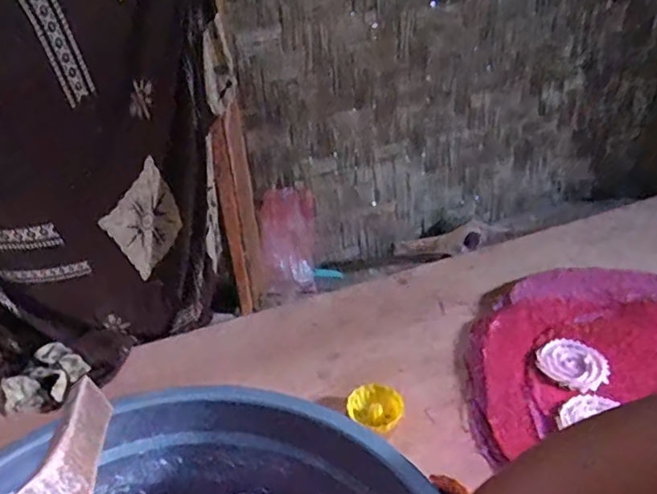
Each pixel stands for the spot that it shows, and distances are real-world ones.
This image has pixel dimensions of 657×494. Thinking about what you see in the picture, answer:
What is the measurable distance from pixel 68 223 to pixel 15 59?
195 mm

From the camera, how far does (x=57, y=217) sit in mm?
695

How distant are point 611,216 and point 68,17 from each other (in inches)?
34.52

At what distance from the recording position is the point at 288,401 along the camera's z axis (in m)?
0.47

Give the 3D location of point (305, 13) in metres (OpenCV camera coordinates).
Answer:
(-0.031, -0.324, 0.812)

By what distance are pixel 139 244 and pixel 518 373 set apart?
492mm

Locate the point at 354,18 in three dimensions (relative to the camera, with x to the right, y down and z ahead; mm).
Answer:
(37, -327, 837)

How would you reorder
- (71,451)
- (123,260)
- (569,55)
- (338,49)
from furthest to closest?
(569,55), (338,49), (123,260), (71,451)

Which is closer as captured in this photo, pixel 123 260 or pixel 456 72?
pixel 123 260

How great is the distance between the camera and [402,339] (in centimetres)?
77.6

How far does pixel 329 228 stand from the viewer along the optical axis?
101.8 centimetres

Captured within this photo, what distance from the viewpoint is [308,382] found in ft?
2.39

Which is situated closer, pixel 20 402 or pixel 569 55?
pixel 20 402

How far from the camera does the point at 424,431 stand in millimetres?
658

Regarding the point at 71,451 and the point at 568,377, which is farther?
the point at 568,377

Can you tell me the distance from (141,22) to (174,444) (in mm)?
428

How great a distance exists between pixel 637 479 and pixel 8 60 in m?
0.65

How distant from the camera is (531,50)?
0.93 meters

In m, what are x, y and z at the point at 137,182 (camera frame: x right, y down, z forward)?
(-0.232, -0.079, 0.709)

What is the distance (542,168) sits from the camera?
1108mm

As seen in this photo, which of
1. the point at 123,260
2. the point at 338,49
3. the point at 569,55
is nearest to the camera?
the point at 123,260

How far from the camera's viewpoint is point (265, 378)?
73.5 centimetres

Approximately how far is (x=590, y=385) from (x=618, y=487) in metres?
0.38
